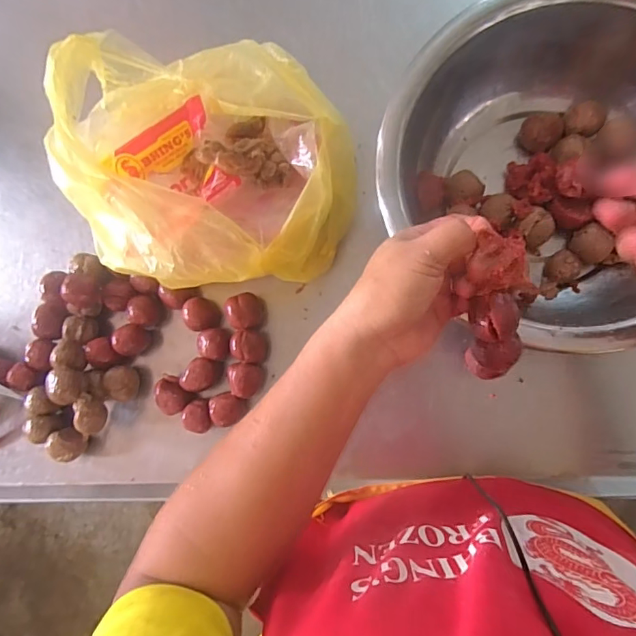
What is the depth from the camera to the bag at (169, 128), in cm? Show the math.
Opposite edges: (47, 160), (355, 160)
Physical size across the line of sight: about 28.5 cm
Size in pixels = 355 - 47 = 308 px
Focal length: about 470 px
Distance = focal length * physical size / size in pixels = 470 * 28.5 / 308 = 43.5 cm
